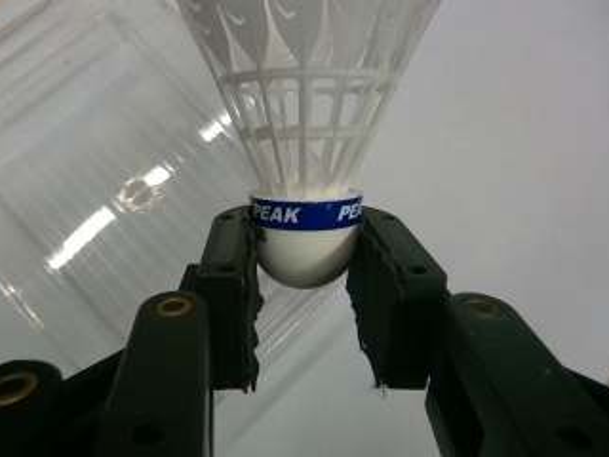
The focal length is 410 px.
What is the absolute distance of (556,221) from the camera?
1.049 feet

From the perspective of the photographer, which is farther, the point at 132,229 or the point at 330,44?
the point at 132,229

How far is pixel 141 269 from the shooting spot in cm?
26.2

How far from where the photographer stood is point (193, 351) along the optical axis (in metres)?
0.059

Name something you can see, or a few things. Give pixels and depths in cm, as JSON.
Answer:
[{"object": "white shuttlecock", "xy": [309, 143], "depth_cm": 8.5}]

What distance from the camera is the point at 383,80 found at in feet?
0.271

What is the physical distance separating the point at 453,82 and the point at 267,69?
0.286 metres

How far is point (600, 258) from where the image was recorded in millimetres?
321

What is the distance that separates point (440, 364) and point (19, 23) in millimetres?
347

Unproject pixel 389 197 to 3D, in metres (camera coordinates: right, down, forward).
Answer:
(0.059, -0.022, 0.300)

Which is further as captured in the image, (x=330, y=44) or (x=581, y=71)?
(x=581, y=71)

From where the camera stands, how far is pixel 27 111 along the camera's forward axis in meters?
0.265

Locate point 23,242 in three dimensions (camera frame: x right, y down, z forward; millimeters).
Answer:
(-184, 9, 251)

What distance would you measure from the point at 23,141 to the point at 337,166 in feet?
0.874

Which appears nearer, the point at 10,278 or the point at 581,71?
the point at 10,278

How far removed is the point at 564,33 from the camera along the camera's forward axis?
34.7 centimetres

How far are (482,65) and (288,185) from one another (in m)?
0.301

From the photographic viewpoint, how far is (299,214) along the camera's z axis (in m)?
0.090
